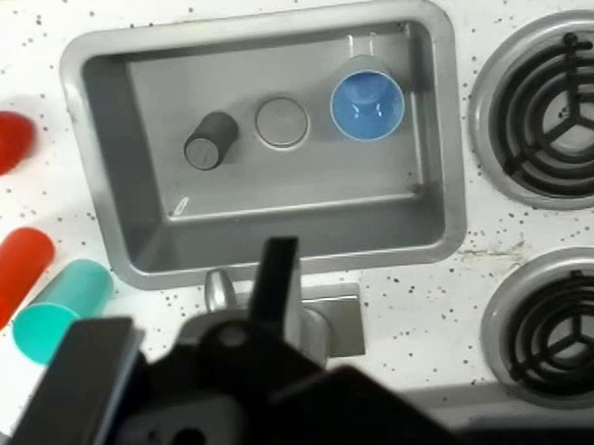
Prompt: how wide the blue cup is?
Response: Around 48 mm

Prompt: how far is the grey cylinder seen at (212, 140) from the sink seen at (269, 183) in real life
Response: Around 82 mm

